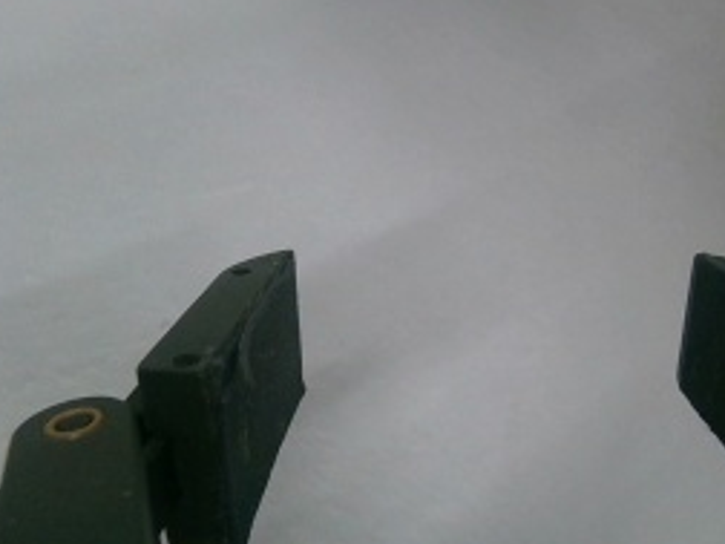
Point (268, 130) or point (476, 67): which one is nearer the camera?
point (268, 130)
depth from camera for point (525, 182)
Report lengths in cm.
18.3
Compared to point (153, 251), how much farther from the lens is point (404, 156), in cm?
2.9
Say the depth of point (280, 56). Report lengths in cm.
17.8
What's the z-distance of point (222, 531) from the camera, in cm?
7.3
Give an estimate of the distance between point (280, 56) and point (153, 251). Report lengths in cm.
6.8
